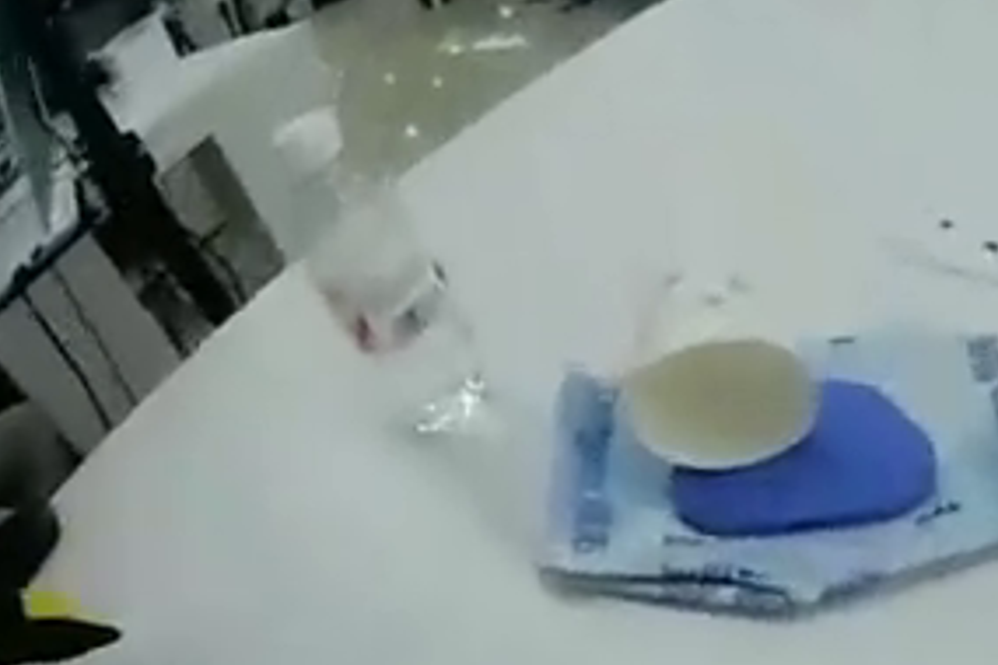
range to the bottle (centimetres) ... 31.6
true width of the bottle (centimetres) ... 5.2
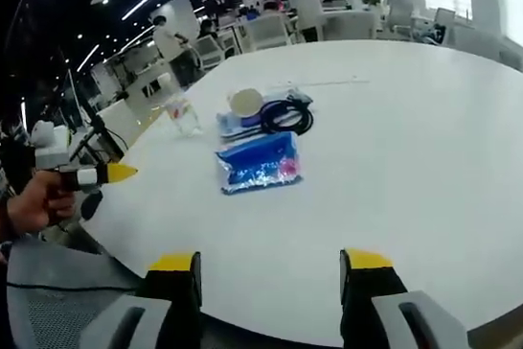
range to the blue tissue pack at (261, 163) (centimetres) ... 32.8
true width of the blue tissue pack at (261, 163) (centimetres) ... 8.0
